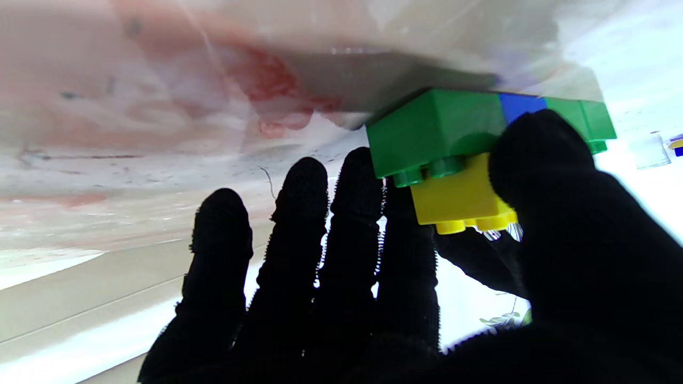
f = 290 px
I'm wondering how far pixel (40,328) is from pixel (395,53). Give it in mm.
Approximately 500 millimeters
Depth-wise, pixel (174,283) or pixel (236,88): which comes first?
Pixel (236,88)
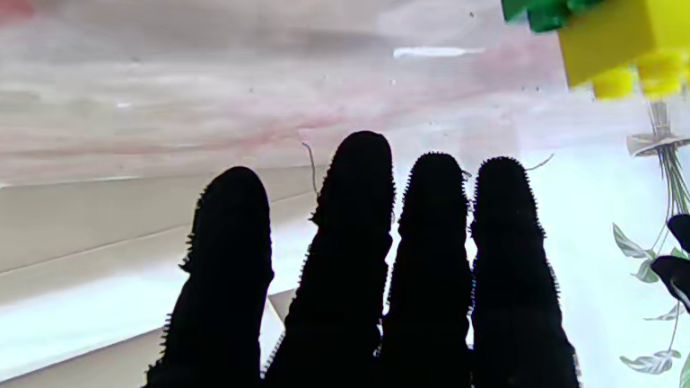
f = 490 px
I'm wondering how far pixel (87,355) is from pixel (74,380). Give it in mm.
Approximately 19 millimeters
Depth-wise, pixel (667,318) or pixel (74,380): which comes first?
Pixel (74,380)
